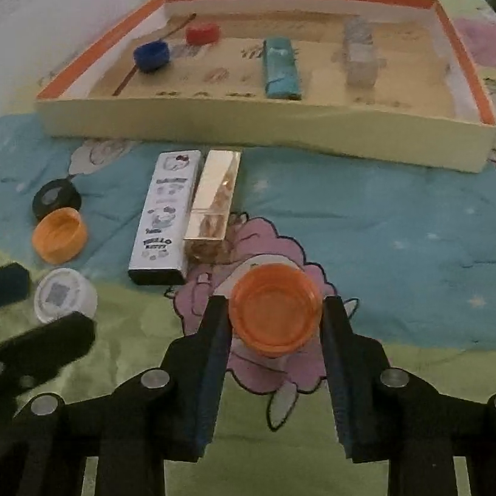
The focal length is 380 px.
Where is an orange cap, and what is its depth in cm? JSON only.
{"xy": [276, 304], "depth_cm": 12.1}
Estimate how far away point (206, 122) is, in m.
0.206
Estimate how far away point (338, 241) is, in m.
0.169
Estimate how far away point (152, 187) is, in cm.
18.4
